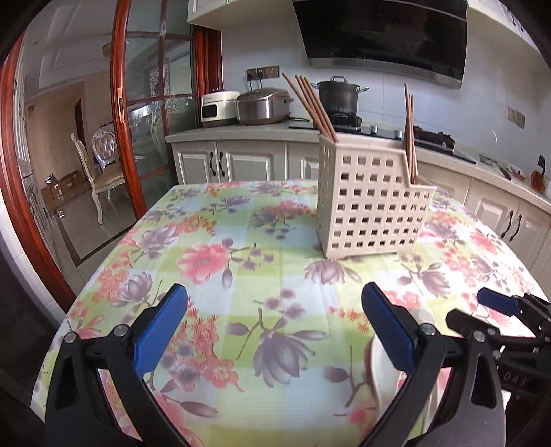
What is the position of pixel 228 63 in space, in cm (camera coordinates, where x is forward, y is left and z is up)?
(124.8, 35.2, 124.8)

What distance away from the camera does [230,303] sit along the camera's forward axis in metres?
0.216

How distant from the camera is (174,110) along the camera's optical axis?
1.235 metres

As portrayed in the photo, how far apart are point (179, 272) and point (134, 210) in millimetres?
1207

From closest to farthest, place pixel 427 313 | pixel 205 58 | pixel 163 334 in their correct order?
pixel 163 334 → pixel 427 313 → pixel 205 58

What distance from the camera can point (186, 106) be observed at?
131.9 cm

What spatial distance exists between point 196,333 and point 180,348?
0.078ft

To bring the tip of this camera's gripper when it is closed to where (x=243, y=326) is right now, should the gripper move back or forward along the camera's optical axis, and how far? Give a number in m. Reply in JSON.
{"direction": "forward", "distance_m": 0.061}

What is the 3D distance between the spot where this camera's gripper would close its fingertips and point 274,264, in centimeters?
13.8

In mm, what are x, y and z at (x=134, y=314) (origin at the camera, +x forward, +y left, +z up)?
(192, 162, -102)

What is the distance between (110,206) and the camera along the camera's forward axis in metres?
2.277

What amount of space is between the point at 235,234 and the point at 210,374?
0.717 ft

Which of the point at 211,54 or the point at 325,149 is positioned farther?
the point at 211,54

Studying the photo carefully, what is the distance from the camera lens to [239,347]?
0.562 feet

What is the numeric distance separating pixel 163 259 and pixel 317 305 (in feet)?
0.718

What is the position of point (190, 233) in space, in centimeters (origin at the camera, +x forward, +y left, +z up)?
(33.4, 14.0, -1.2)

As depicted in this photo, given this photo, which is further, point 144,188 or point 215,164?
point 144,188

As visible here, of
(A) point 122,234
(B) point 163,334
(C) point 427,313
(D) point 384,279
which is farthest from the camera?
(A) point 122,234

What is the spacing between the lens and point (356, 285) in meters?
0.231

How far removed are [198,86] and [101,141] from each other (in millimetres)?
2178

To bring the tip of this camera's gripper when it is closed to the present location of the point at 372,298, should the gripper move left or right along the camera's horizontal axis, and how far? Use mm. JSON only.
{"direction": "right", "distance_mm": 52}

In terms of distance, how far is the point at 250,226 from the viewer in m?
0.349

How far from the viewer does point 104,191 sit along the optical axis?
1.765 metres

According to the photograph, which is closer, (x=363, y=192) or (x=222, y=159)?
(x=363, y=192)

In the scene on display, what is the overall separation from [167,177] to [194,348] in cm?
147.0

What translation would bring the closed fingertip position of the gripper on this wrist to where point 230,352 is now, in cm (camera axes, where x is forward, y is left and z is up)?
(3.5, 3.9, -8.0)

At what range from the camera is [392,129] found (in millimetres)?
1027
